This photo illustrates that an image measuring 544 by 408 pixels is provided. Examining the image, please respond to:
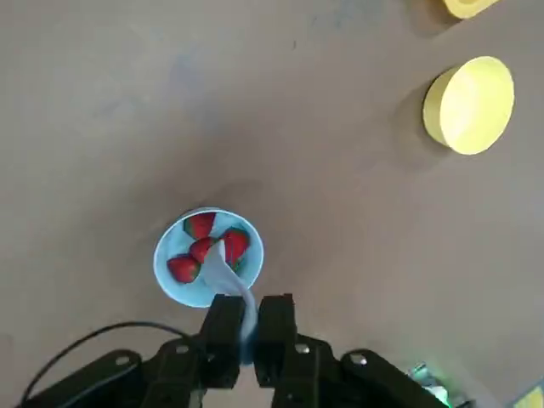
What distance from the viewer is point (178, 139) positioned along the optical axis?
14.14 inches

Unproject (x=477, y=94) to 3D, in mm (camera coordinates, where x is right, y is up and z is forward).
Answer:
(279, 155, 449)

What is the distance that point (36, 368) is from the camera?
0.385 m

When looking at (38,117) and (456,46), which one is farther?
(456,46)

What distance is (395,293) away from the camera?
530 mm

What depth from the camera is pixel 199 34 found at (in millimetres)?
335

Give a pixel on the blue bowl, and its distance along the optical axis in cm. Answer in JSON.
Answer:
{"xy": [169, 255], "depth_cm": 37.9}

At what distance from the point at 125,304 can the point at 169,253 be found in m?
0.089

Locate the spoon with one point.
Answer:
(227, 280)

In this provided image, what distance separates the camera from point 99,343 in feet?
1.313

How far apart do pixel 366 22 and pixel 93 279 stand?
437 mm

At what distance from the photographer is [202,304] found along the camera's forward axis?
0.376 metres

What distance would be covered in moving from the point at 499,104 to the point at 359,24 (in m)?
0.223

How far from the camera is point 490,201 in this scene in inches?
21.10

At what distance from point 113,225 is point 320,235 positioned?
0.850 feet

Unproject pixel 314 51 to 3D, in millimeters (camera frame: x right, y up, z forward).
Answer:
(46, 180, 376)

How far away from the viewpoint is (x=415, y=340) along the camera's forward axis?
581mm

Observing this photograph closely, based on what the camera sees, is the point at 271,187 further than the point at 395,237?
No

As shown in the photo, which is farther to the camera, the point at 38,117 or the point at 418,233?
the point at 418,233
